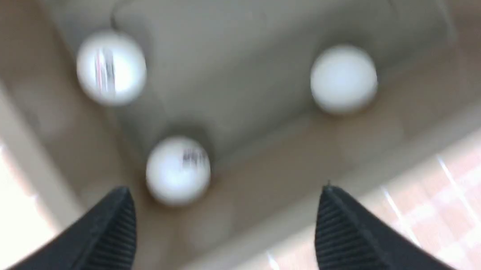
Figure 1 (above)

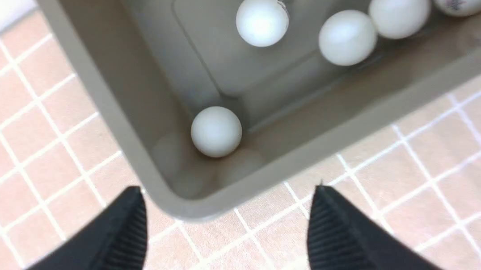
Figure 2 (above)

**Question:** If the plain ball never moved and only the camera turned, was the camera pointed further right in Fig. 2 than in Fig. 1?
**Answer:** yes

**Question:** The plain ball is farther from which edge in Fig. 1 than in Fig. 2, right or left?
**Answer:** left

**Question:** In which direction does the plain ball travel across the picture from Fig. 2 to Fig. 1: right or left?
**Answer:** right

